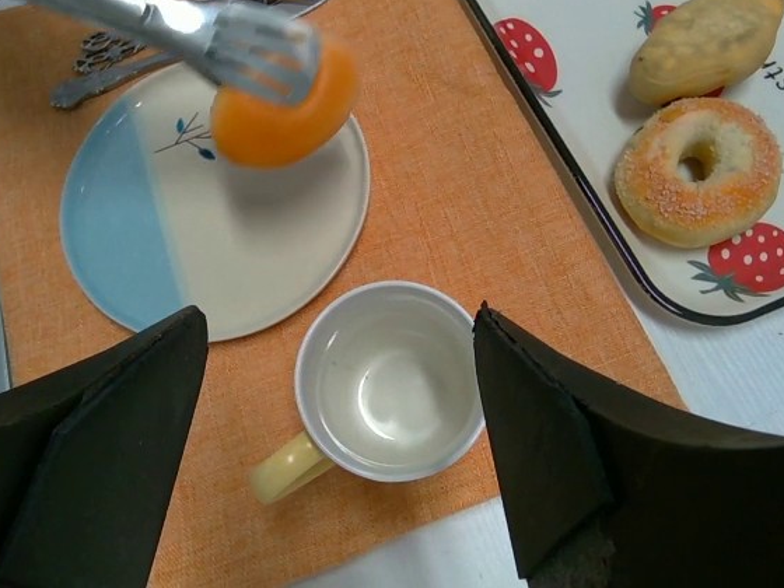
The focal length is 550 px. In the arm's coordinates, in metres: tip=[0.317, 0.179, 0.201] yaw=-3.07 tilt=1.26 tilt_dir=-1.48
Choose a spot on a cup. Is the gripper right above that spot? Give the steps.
Cup: pixel (385, 381)
Spot straight below the gripper: (374, 400)
Offset right in the picture ≈ 0.006 m
Offset up in the picture ≈ 0.011 m
Picture right, in the arm's axes = (cos(yaw), sin(yaw)) = (cos(-3.07), sin(-3.07)) = (-0.997, -0.072)
Picture up, in the arm's axes = (-sin(yaw), cos(yaw)) = (0.072, -0.997)
Move = offset right · picture right + offset up · picture up = 0.006 · (-0.997, -0.072) + 0.011 · (0.072, -0.997) = (-0.005, -0.011) m
Goal = tip + move = (0.317, 0.179) + (-0.005, -0.011) = (0.312, 0.168) m
Length of the move = √((-0.005)² + (-0.011)²) = 0.012 m
Lined up (within 0.02 m)? 0.012 < 0.02, so yes
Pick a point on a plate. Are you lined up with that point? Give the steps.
Plate: pixel (171, 227)
Spot straight below the gripper: (374, 400)
Offset right in the picture ≈ -0.134 m
Offset up in the picture ≈ 0.112 m
Picture right, in the arm's axes = (cos(yaw), sin(yaw)) = (cos(-3.07), sin(-3.07)) = (-0.997, -0.072)
Picture up, in the arm's axes = (-sin(yaw), cos(yaw)) = (0.072, -0.997)
Move = offset right · picture right + offset up · picture up = -0.134 · (-0.997, -0.072) + 0.112 · (0.072, -0.997) = (0.142, -0.102) m
Goal = tip + move = (0.317, 0.179) + (0.142, -0.102) = (0.459, 0.077) m
Length of the move = √(0.142² + (-0.102)²) = 0.175 m
Lined up (within 0.02 m)? 0.175 ≥ 0.02, so no
